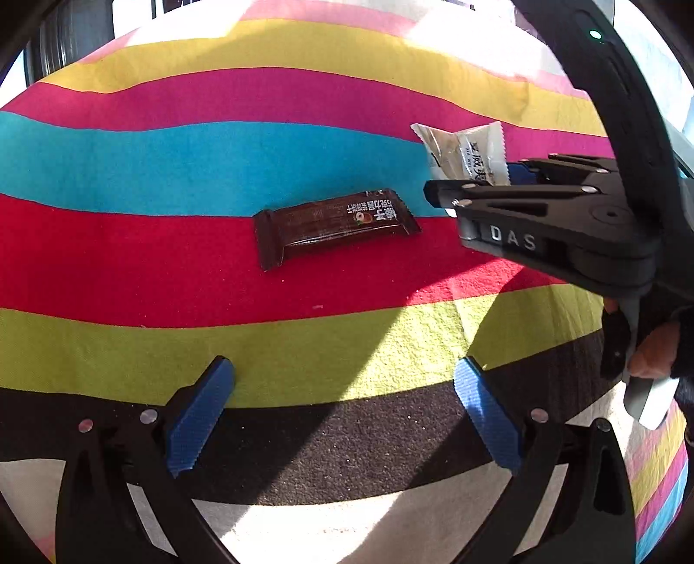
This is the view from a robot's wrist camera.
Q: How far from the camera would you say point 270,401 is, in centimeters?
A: Close to 10.3 cm.
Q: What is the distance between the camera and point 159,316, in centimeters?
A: Maybe 11.5 cm.
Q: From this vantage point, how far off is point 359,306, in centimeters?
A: I'd estimate 13.3 cm.
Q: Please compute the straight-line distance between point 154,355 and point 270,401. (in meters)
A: 0.066 m
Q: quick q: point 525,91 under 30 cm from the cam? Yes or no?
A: Yes
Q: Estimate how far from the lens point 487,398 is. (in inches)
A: The depth is 3.1 in.
